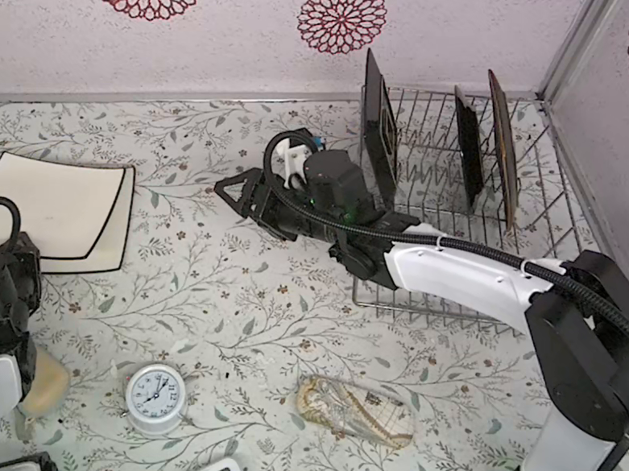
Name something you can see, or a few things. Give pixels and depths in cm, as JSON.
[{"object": "black square plate", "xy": [379, 132], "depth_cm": 92.2}, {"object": "black round plate", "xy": [468, 121], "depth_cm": 95.3}, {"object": "small white alarm clock", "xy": [156, 398], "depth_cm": 82.3}, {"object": "clear plastic bag", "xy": [349, 413], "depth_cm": 81.5}]
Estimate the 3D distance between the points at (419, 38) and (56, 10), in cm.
69.8
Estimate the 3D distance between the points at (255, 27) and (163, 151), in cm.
29.8
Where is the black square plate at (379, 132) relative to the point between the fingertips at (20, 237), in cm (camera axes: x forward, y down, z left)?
2.8, -15.7, -54.2
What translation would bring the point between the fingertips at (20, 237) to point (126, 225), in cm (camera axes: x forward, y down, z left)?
13.5, -0.2, -13.3
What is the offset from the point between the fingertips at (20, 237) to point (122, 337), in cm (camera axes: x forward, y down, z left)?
2.0, 15.6, -14.9
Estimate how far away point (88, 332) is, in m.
0.926
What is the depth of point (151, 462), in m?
0.809
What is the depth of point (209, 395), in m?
0.863
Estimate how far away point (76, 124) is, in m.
1.192
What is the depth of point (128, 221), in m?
1.034
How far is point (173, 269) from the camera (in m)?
0.992
